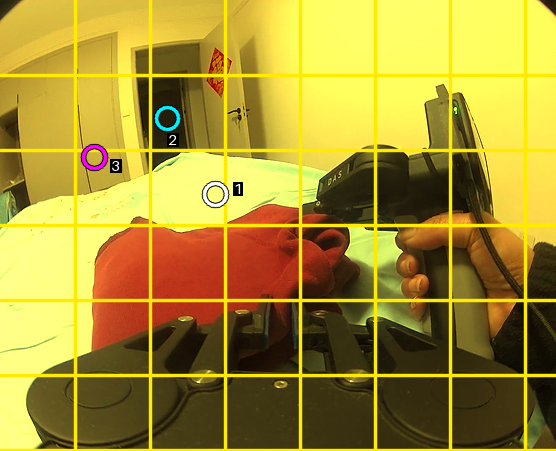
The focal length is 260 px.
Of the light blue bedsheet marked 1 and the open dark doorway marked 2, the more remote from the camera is the open dark doorway.
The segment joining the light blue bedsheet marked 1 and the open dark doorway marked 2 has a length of 3.95 m.
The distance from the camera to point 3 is 2.06 m.
